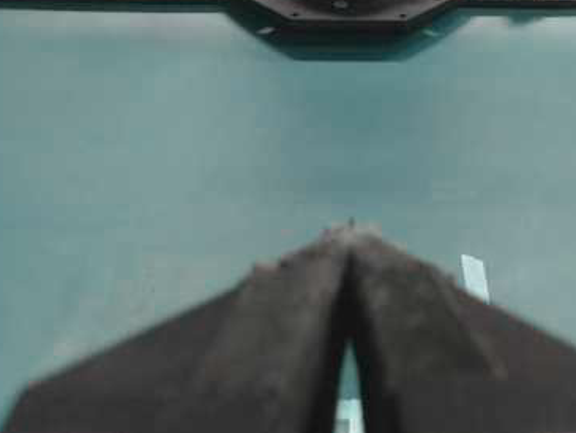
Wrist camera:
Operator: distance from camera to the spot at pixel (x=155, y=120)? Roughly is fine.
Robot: In camera coordinates, the spot at pixel (x=155, y=120) has a depth of 50 centimeters.
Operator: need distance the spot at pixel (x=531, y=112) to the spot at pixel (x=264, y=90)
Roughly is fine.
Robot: The 3D distance between the spot at pixel (x=531, y=112) and the spot at pixel (x=264, y=90) comes to 14 centimeters.
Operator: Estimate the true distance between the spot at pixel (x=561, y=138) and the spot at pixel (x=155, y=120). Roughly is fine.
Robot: The Euclidean distance from the spot at pixel (x=561, y=138) to the spot at pixel (x=155, y=120) measures 20 centimeters.
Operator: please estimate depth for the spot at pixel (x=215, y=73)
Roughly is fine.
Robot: As far as I can tell, the spot at pixel (x=215, y=73) is 54 centimeters from the camera.
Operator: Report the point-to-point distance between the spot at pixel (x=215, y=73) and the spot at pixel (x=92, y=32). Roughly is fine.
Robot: The distance separating the spot at pixel (x=215, y=73) and the spot at pixel (x=92, y=32) is roughly 9 centimeters.
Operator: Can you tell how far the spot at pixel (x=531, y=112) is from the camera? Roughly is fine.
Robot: The estimated depth of the spot at pixel (x=531, y=112) from the camera is 50 centimeters.
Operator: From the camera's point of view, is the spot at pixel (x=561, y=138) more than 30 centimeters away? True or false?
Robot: true
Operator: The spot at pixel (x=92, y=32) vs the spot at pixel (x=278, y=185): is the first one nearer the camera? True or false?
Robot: false
